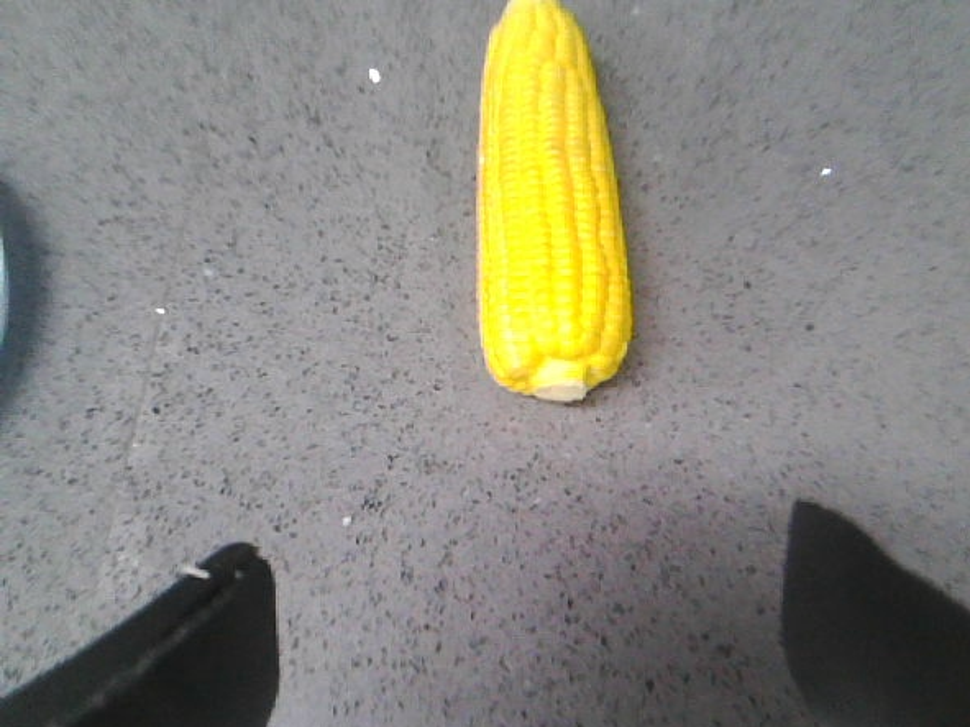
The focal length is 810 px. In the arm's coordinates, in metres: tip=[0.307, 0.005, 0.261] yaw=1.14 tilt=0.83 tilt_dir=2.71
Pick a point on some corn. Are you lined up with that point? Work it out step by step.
Corn: pixel (552, 258)
Going straight down, the gripper lands at: (544, 698)
Offset right in the picture ≈ 0.006 m
Offset up in the picture ≈ 0.125 m
Picture right, in the arm's axes = (cos(yaw), sin(yaw)) = (cos(1.14), sin(1.14)) = (0.418, 0.909)
Picture up, in the arm's axes = (-sin(yaw), cos(yaw)) = (-0.909, 0.418)
Move = offset right · picture right + offset up · picture up = 0.006 · (0.418, 0.909) + 0.125 · (-0.909, 0.418) = (-0.111, 0.058) m
Goal = tip + move = (0.307, 0.005) + (-0.111, 0.058) = (0.196, 0.063) m
Distance to move = √((-0.111)² + 0.058²) = 0.125 m
Lined up (within 0.02 m)? 0.125 ≥ 0.02, so no
